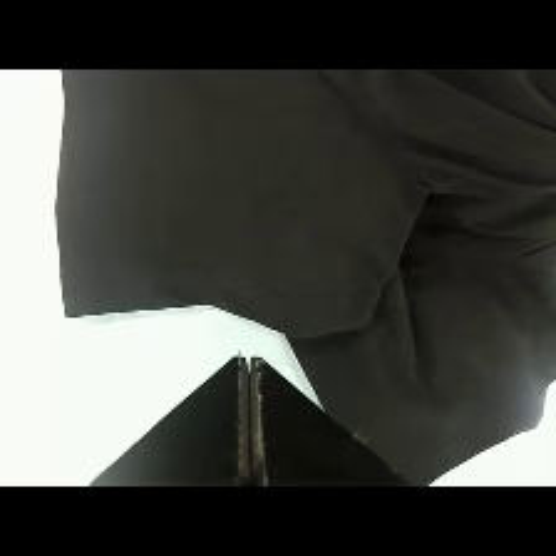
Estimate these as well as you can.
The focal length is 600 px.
**Looking at this photo, what's the depth of the point at (21, 117)?**
The z-distance from the camera to the point at (21, 117) is 285 mm.

**Estimate depth: the point at (140, 326).**
The distance from the camera to the point at (140, 326) is 321 mm.

**Measure the straight-line distance from the point at (227, 326) to the point at (219, 346).**
The distance separating the point at (227, 326) and the point at (219, 346) is roughly 12 mm.

**Less than 600 mm between the lens and the point at (48, 443)? True or false?**
true

**What's the depth of the point at (219, 346) in this frame?**
In camera coordinates, the point at (219, 346) has a depth of 332 mm.

**what depth is the point at (227, 326) at**
The camera sees the point at (227, 326) at a depth of 330 mm.

**Kindly provide the distance between the point at (48, 443) and the point at (16, 356).**
The segment joining the point at (48, 443) and the point at (16, 356) has a length of 53 mm.

